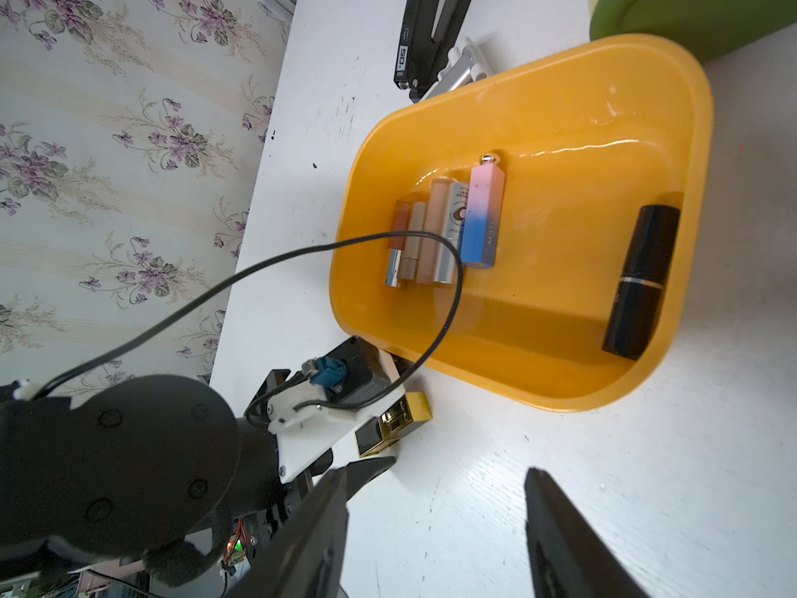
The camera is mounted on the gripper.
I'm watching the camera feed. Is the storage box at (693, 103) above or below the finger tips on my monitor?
The storage box at (693, 103) appears above the finger tips in the image.
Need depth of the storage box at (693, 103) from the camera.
It's roughly 5.4 in from the lens.
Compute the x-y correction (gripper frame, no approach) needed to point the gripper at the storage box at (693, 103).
Move 4.2 in right and 3.6 in up.
